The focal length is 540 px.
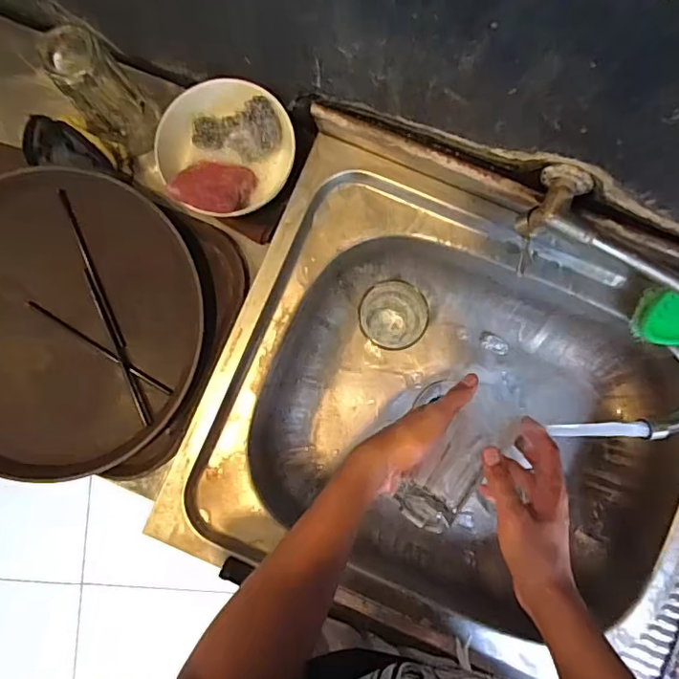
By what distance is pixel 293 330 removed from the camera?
2.095ft

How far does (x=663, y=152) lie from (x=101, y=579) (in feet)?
4.98

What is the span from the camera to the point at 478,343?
72.3 centimetres

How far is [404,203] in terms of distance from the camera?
61.1cm

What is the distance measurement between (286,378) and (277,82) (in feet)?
1.10

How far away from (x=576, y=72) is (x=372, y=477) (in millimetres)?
349

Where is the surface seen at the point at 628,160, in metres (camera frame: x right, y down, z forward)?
(0.236, -0.146, 0.439)

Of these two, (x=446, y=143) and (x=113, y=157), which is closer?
(x=446, y=143)

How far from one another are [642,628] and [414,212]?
0.51m

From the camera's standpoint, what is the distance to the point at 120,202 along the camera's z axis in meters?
0.60

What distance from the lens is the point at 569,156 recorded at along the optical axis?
47.0 cm

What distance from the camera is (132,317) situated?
60.4cm

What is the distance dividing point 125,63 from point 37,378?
0.37 m

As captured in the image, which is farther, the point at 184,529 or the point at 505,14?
the point at 184,529

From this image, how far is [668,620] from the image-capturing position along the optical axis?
0.57m

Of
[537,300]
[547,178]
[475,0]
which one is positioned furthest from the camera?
[537,300]

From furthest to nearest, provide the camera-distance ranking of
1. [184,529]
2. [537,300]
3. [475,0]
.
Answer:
[537,300]
[184,529]
[475,0]

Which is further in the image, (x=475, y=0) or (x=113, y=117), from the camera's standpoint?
(x=113, y=117)

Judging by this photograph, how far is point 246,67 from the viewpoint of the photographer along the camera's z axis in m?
0.55

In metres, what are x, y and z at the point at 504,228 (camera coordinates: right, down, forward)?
(0.185, -0.125, 0.605)

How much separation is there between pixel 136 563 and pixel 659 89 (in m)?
1.56

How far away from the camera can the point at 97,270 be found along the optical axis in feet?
2.03

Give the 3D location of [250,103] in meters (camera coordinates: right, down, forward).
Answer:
(-0.096, -0.252, 0.576)
